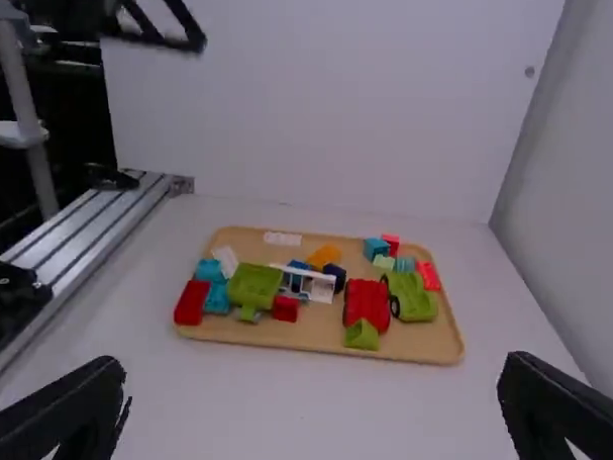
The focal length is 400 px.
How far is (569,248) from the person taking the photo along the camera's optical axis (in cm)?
59.0

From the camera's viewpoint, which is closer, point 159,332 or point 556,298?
point 159,332

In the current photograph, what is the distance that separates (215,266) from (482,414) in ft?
1.27

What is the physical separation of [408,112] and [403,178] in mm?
130

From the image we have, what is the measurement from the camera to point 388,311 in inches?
20.76

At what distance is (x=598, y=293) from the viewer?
519 millimetres

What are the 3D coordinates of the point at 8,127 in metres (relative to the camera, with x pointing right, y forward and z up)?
(-0.754, 1.002, 0.258)

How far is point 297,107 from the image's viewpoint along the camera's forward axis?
0.74 m

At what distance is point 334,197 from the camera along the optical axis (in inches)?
32.40

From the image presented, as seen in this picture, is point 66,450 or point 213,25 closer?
point 66,450

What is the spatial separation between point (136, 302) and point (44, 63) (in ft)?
4.92

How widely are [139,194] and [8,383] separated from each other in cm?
39.3

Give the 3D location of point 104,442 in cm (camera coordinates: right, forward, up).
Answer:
(-4.5, 8.7, -4.7)

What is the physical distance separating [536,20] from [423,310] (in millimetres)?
513

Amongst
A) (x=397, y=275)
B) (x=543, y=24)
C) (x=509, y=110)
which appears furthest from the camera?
(x=509, y=110)

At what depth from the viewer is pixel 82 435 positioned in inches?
3.25

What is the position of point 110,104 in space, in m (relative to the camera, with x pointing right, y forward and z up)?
(-0.376, 0.761, 0.241)

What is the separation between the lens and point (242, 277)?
539 mm

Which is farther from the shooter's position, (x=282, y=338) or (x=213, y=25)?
(x=213, y=25)

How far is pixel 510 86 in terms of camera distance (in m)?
0.69

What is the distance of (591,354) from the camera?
1.697 ft

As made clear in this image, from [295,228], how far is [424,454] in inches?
17.55

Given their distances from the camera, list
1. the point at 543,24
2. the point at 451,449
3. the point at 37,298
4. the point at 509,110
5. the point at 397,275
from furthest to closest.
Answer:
the point at 509,110
the point at 543,24
the point at 397,275
the point at 37,298
the point at 451,449
